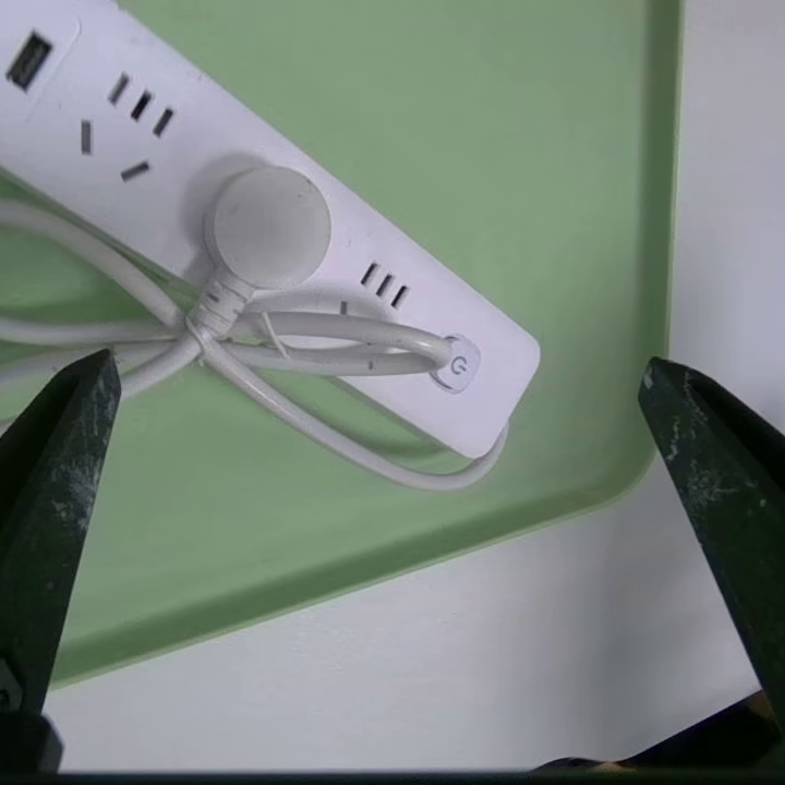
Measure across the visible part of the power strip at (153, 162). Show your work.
Actual size ≈ 4.8 cm
Edges: (108, 235), (207, 76)
Size in the image = √((207 − 108)² + (235 − 76)²) = 187 px
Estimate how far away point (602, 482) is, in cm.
31.6
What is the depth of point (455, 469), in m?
0.28
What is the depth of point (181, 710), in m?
0.26
